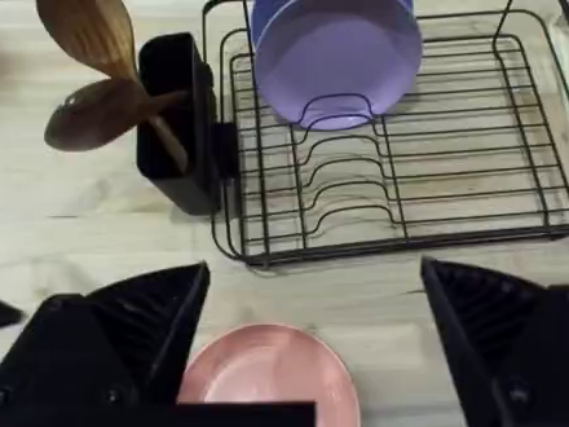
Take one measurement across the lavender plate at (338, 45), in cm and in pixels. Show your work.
Real size: about 17.4 cm
Edge pixels: (255, 65), (419, 65)
Apparent size = 419 - 255 = 164 px
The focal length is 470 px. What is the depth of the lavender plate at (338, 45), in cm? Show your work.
Distance = focal length * real size / apparent size = 470 * 17.4 / 164 = 49.9 cm
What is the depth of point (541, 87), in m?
0.586
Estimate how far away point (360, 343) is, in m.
0.477
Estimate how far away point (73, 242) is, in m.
0.510
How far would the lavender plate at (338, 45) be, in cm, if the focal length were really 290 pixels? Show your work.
Distance = focal length * real size / apparent size = 290 * 17.4 / 164 = 30.8 cm
